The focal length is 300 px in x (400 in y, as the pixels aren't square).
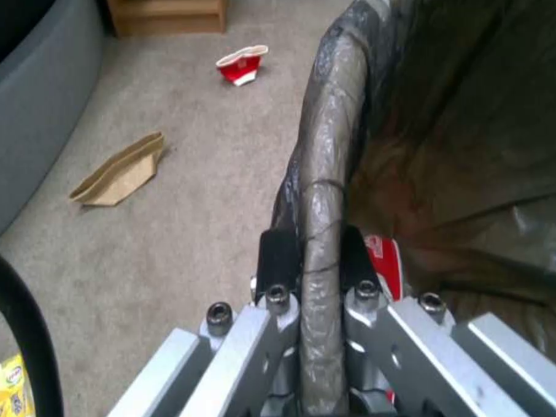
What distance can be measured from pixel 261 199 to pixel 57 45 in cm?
59.3

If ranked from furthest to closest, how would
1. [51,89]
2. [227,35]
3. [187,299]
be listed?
[227,35], [51,89], [187,299]

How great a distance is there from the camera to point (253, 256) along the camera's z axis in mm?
606

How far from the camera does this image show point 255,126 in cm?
82.9

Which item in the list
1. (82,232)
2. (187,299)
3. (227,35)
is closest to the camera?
(187,299)

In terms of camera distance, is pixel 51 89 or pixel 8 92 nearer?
pixel 8 92

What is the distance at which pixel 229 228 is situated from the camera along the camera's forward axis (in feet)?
2.107

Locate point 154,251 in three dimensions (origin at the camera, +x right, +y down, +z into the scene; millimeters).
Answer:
(-251, 65, 611)

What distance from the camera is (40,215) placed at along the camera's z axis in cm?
65.8

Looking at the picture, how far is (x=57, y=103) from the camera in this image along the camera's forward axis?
742 millimetres

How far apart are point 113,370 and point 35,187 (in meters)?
0.426

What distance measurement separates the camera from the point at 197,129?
0.822m

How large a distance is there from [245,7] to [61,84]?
0.750 metres

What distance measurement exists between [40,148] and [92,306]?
355 mm

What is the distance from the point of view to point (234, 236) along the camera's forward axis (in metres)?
0.632

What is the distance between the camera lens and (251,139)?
2.624 feet

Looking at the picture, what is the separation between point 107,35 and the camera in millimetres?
1090

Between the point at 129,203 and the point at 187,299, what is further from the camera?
the point at 129,203

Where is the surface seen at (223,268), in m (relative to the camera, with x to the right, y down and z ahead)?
(-0.107, 0.088, 0.591)

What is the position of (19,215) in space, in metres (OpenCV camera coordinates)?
(-0.571, 0.012, 0.656)

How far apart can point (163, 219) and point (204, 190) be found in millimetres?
104

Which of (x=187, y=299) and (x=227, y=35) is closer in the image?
(x=187, y=299)

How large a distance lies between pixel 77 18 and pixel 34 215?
0.443 metres
